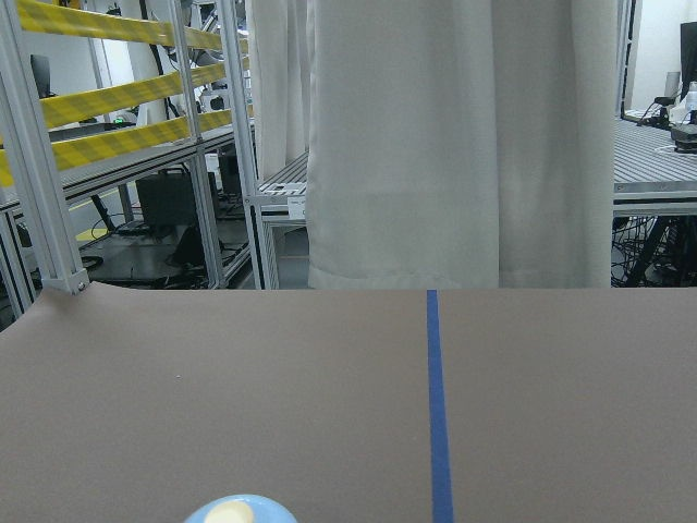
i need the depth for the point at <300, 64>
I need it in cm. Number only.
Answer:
158.5
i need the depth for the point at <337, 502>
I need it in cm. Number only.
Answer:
27.5
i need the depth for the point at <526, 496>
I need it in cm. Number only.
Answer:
26.9
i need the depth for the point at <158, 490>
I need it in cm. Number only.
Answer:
29.3
